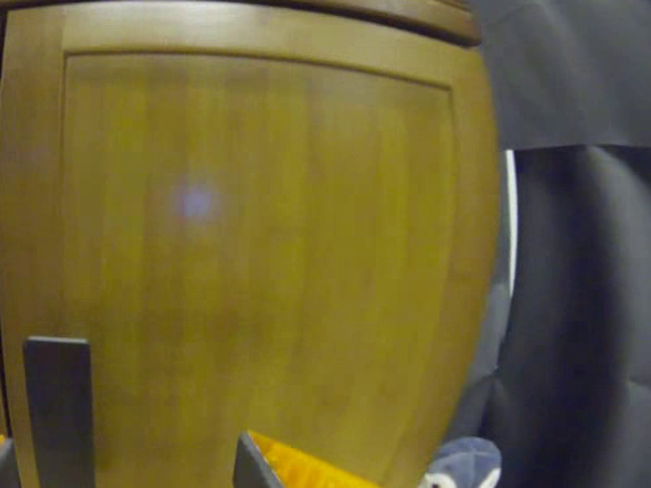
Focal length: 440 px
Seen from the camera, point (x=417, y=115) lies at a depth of 23.1 centimetres.
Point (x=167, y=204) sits 18.6 centimetres from the camera.
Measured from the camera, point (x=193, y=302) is 19.7 centimetres away.
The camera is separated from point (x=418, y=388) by 25.6 centimetres.
